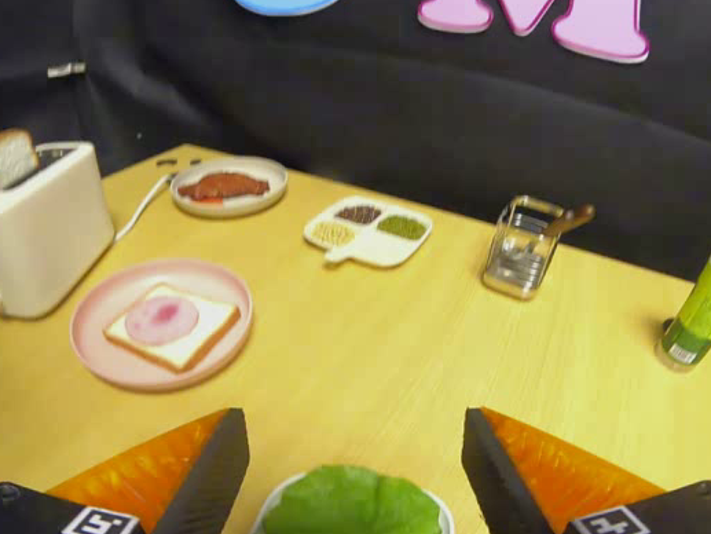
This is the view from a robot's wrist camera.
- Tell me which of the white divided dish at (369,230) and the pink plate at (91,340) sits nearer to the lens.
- I'd say the pink plate.
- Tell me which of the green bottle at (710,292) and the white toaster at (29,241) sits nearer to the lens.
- I'd say the green bottle.
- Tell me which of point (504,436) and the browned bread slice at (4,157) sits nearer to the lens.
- I'd say point (504,436).
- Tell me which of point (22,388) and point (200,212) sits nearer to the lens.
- I'd say point (22,388).
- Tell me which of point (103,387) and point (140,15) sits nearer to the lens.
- I'd say point (103,387).
